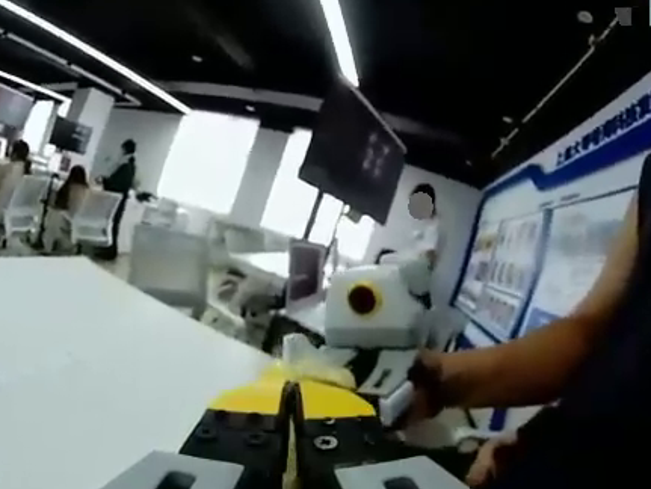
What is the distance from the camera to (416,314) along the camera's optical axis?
230mm

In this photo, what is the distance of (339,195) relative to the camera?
102.7 centimetres

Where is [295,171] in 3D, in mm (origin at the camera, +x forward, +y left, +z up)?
(5154, 487, 1199)

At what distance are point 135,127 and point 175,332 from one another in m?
6.05

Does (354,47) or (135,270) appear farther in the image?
(354,47)

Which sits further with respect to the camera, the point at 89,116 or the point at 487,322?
the point at 89,116

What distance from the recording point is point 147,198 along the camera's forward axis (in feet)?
13.52

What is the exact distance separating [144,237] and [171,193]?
166.07 inches

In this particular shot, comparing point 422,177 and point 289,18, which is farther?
point 422,177

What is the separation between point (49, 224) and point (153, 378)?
3160 millimetres

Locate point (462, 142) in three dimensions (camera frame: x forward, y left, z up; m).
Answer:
(3.922, -1.898, 1.348)

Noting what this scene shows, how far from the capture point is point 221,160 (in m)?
5.16

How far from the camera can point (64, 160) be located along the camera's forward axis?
2617mm

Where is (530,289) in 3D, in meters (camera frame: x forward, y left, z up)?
(2.073, -1.580, -0.353)

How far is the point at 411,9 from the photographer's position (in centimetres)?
191.0

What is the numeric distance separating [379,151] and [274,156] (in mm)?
4277

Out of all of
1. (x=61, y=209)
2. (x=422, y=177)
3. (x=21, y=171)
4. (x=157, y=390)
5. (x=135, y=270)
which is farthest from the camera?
(x=422, y=177)

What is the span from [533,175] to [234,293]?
117.91 inches

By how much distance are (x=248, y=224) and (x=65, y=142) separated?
312.9cm

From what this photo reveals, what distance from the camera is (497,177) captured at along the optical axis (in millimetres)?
4055

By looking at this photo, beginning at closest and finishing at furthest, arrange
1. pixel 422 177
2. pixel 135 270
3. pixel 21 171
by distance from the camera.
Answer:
pixel 135 270 < pixel 21 171 < pixel 422 177

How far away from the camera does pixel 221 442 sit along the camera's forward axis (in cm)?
6.6

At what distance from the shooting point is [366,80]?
3.23 metres
